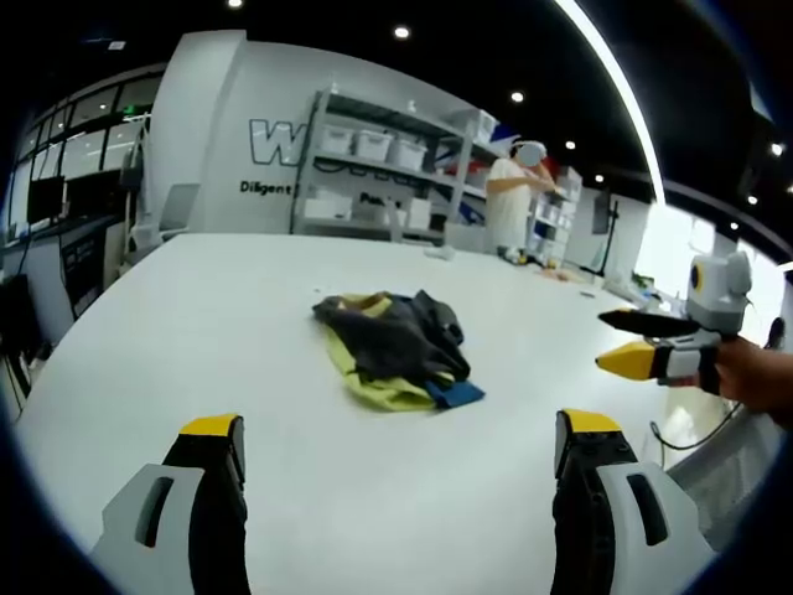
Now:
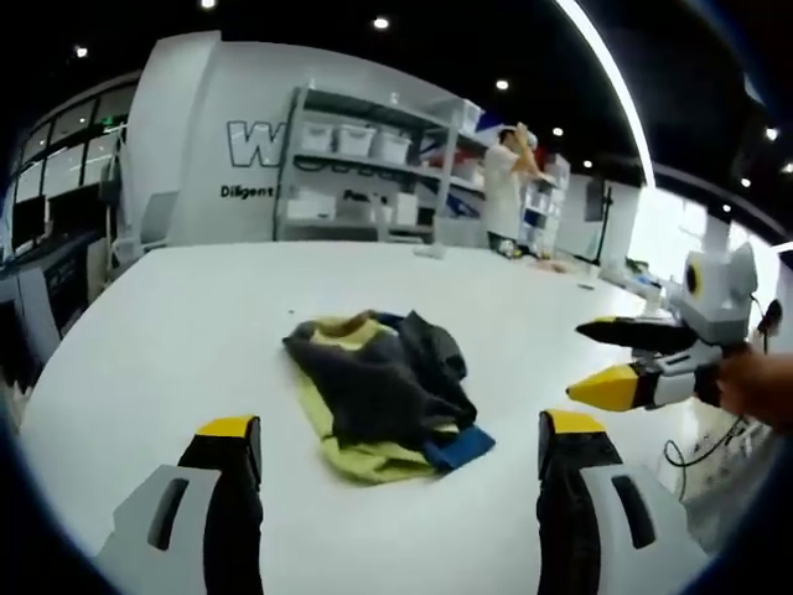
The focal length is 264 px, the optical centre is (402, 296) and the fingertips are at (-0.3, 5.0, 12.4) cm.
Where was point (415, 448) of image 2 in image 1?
[420, 385]
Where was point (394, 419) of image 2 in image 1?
[404, 362]
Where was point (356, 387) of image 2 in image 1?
[374, 337]
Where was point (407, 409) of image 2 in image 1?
[414, 354]
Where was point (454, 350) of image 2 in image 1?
[453, 320]
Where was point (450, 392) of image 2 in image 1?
[449, 349]
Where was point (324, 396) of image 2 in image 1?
[347, 345]
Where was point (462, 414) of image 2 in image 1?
[458, 368]
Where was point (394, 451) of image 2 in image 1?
[403, 386]
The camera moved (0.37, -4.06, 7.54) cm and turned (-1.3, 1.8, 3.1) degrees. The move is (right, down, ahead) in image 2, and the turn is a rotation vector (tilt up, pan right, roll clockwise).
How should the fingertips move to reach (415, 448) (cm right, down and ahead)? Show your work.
Match in image 1: (420, 385)
Lens distortion: too large to triangulate
Depth ≈ 19.7 cm
Right of the camera ≈ 1.1 cm
Down from the camera ≈ 12.8 cm
Offset = (right, down, depth) − fingertips = (1.1, 12.8, 19.7) − (-0.3, 5.0, 12.4) = (1.4, 7.8, 7.3) cm
Between the fingers? no
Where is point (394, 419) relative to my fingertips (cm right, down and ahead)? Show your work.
Match in image 1: (404, 362)
Lens distortion: too large to triangulate
Depth ≈ 20.2 cm
Right of the camera ≈ -0.6 cm
Down from the camera ≈ 10.1 cm
Offset = (right, down, depth) − fingertips = (-0.6, 10.1, 20.2) − (-0.3, 5.0, 12.4) = (-0.3, 5.1, 7.8) cm
Between the fingers? no
